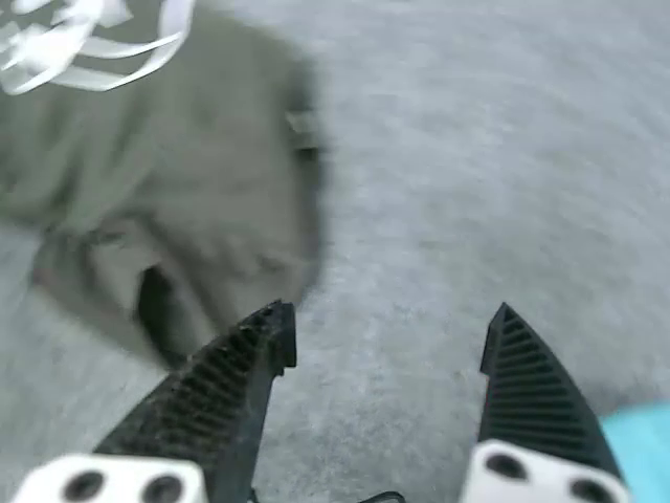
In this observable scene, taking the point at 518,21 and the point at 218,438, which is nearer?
the point at 218,438

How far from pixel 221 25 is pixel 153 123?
0.07 m

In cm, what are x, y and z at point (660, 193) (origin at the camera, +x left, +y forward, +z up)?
(-21.2, 30.4, 3.4)

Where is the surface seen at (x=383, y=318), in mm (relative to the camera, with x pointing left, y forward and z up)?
(-34, 290, -44)

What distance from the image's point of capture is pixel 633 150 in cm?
30.4

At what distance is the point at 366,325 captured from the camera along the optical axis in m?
0.29

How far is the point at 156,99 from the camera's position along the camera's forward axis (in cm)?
28.5

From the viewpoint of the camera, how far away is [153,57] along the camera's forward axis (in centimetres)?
28.6

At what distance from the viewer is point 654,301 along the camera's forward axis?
30.3 cm

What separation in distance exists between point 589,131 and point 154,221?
10.86 inches

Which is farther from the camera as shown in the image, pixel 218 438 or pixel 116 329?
pixel 116 329

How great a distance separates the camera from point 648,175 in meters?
0.30

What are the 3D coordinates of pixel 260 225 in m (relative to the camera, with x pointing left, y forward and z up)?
(0.041, 0.283, 0.012)

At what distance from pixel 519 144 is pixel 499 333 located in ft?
0.71

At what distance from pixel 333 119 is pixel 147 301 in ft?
0.51

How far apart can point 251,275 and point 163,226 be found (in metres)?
0.06

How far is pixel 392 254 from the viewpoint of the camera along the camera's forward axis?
0.29 meters

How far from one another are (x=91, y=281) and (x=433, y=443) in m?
0.23

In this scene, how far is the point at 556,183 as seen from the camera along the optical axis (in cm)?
30.0

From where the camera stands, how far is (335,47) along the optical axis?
294 millimetres
